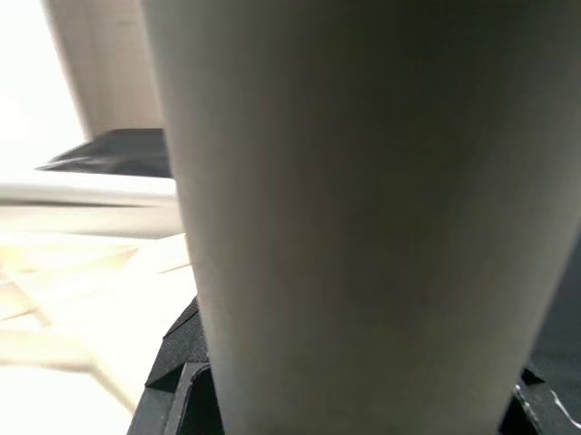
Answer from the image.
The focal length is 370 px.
[request] distance camera pixel (x=416, y=90)
Tell me briefly.
[reply] 1.9 inches.
[request] depth from camera for pixel (x=556, y=407)
Tell me briefly.
[reply] 2.5 inches from the camera.
[request] From where this photo was taken, how far away is pixel (x=410, y=373)? Tell me briefly.
[reply] Looks like 2.3 inches.
[request] In this picture, how far from the camera is pixel (x=230, y=167)? Tell me briefly.
[reply] Looks like 2.0 inches.
[request] Tell me how far into the scene pixel (x=532, y=130) sits, measured from the camera. Tell me briefly.
[reply] 1.9 inches.
[request] How far is pixel (x=530, y=193) from me, looking through this camera? Tell me briefly.
[reply] 2.0 inches or so.
[request] camera to pixel (x=270, y=95) distance pls
Tell me briefly.
[reply] 1.9 inches or so.
